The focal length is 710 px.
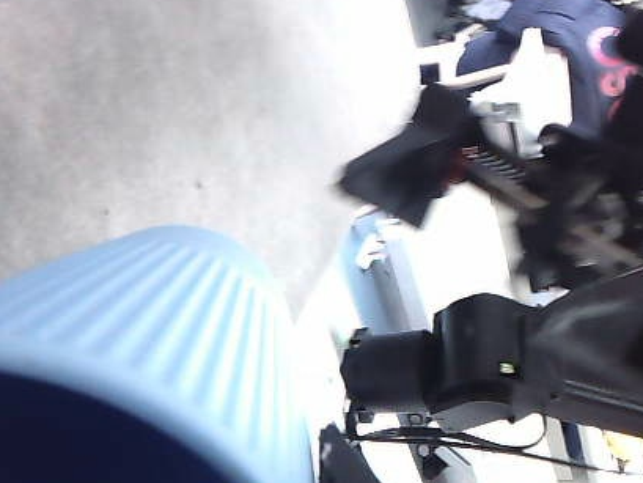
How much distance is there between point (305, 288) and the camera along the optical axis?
0.50 meters

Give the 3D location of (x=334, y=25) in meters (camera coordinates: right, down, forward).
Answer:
(0.011, -0.183, 0.620)

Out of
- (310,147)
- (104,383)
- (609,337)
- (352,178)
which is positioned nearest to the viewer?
(104,383)

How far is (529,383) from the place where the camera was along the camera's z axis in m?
0.44

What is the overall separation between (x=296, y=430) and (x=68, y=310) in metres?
0.04

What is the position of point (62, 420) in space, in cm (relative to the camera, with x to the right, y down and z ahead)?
(-5.3, 3.7, 14.4)

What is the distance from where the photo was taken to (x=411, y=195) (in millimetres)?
307

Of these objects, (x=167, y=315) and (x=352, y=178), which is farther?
(x=352, y=178)

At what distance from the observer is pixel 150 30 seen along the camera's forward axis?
0.38 meters

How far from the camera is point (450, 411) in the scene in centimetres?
48.1

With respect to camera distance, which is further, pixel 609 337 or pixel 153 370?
pixel 609 337

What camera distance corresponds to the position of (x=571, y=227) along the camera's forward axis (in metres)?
0.29

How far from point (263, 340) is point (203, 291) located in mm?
16

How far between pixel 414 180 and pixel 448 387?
21.4cm

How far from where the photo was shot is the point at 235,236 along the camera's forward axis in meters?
0.42

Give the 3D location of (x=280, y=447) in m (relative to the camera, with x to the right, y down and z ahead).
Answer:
(-0.006, 0.028, 0.095)

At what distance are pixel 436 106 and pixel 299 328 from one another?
214mm

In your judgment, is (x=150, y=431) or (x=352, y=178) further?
(x=352, y=178)

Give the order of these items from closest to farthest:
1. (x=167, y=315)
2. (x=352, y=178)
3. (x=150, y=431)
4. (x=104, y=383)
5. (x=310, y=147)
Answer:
(x=104, y=383), (x=167, y=315), (x=150, y=431), (x=352, y=178), (x=310, y=147)

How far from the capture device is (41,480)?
0.457 feet

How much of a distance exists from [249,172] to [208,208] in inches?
2.26

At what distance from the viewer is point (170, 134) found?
1.245ft

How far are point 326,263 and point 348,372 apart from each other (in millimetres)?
84
